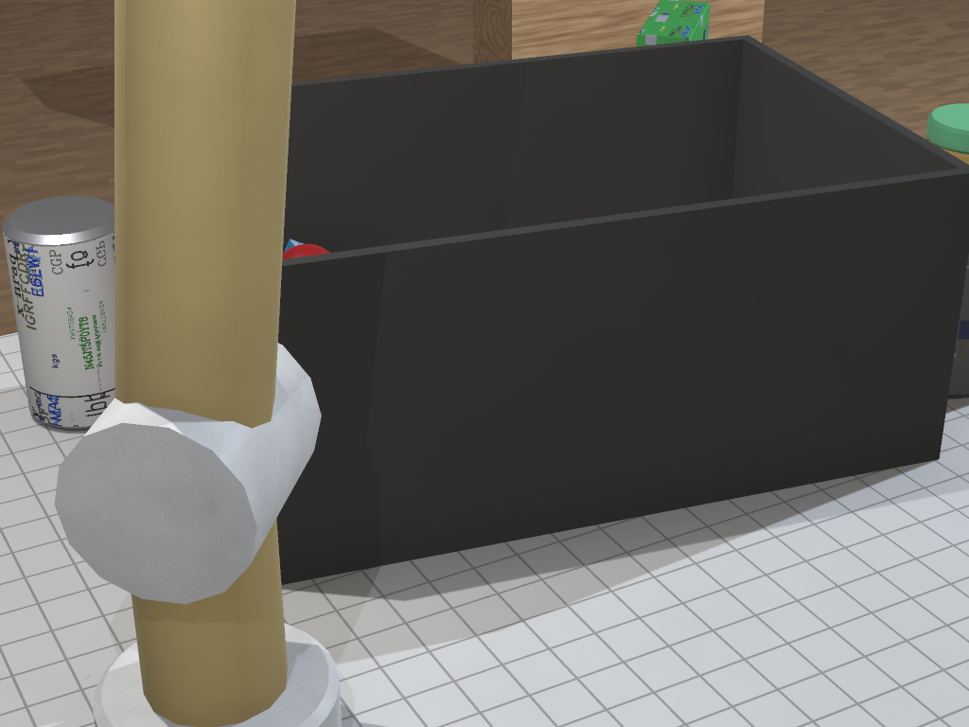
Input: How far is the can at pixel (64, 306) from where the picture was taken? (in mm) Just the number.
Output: 905
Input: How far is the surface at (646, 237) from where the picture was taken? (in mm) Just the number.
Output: 789
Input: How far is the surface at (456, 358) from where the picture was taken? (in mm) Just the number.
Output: 784
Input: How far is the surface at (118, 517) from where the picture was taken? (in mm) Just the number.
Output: 604
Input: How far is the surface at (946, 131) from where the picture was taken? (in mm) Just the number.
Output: 1014
